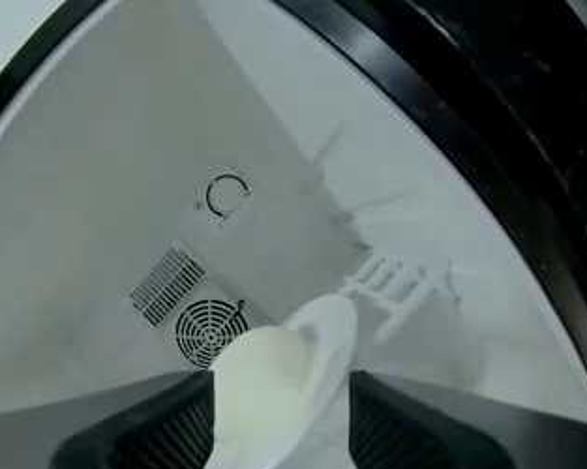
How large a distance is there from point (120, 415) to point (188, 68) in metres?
0.167

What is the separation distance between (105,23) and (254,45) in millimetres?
65

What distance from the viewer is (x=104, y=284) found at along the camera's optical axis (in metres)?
0.277

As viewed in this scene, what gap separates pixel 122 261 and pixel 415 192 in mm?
294

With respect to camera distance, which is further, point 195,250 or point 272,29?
point 195,250

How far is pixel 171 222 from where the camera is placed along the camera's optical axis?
28.6 cm

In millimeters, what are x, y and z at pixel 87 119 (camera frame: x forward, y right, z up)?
(119, -105, 60)

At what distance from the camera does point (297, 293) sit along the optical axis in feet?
0.974

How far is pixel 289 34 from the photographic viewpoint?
0.311 ft

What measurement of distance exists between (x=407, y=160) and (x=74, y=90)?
0.148m

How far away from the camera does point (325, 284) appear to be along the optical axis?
11.78 inches

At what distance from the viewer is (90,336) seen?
0.902 ft

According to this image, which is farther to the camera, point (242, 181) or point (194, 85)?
point (242, 181)

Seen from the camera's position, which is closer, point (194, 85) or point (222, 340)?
point (194, 85)

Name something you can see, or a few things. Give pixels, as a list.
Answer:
- plate (329, 344)

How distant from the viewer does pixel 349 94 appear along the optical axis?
0.329ft

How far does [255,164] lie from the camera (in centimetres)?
28.4

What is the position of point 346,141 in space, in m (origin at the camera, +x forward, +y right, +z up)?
(0.126, 0.024, 0.042)
